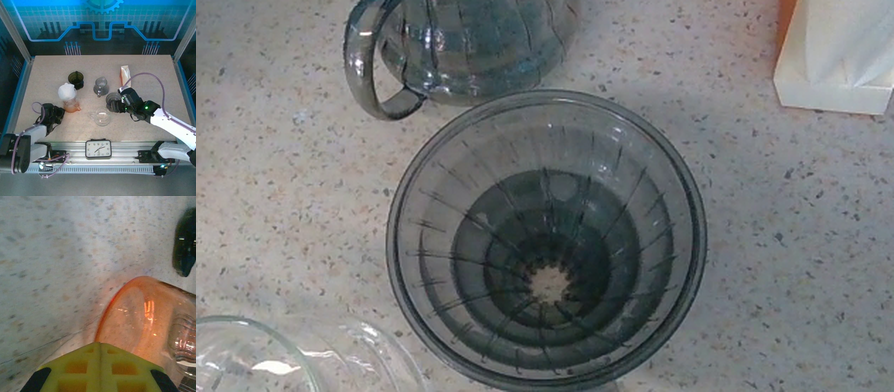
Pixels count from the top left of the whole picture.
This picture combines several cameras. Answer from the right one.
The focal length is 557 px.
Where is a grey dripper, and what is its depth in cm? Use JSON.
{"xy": [546, 244], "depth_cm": 25.1}
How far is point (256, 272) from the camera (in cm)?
28.9
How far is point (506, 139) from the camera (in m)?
0.209
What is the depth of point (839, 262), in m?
0.243
